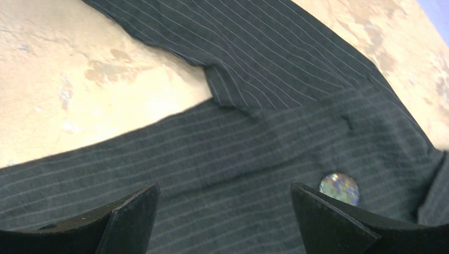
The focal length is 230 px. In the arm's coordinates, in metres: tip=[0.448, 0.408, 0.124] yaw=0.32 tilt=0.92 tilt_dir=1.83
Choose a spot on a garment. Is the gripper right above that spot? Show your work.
Garment: pixel (304, 118)
Where the gripper would land: (218, 180)
Offset right in the picture ≈ 0.097 m
Offset up in the picture ≈ 0.068 m
Picture right, in the arm's axes = (cos(yaw), sin(yaw)) = (cos(0.32), sin(0.32)) = (0.949, 0.315)
Picture up, in the arm's axes = (-sin(yaw), cos(yaw)) = (-0.315, 0.949)
Move = offset right * picture right + offset up * picture up = 0.097 * (0.949, 0.315) + 0.068 * (-0.315, 0.949) = (0.071, 0.095) m
Goal = tip + move = (0.448, 0.408) + (0.071, 0.095) = (0.519, 0.503) m
Distance to move = sqrt(0.071^2 + 0.095^2) = 0.119 m
Lined up (within 0.02 m)? 0.119 >= 0.02, so no
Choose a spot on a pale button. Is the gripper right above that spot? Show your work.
Pale button: pixel (339, 187)
Where the gripper would land: (218, 180)
Offset right in the picture ≈ 0.135 m
Offset up in the picture ≈ -0.010 m
Picture right, in the arm's axes = (cos(yaw), sin(yaw)) = (cos(0.32), sin(0.32)) = (0.949, 0.315)
Picture up, in the arm's axes = (-sin(yaw), cos(yaw)) = (-0.315, 0.949)
Move = offset right * picture right + offset up * picture up = 0.135 * (0.949, 0.315) + (-0.010) * (-0.315, 0.949) = (0.131, 0.033) m
Goal = tip + move = (0.448, 0.408) + (0.131, 0.033) = (0.579, 0.441) m
Distance to move = sqrt(0.131^2 + 0.033^2) = 0.135 m
Lined up (within 0.02 m)? 0.135 >= 0.02, so no
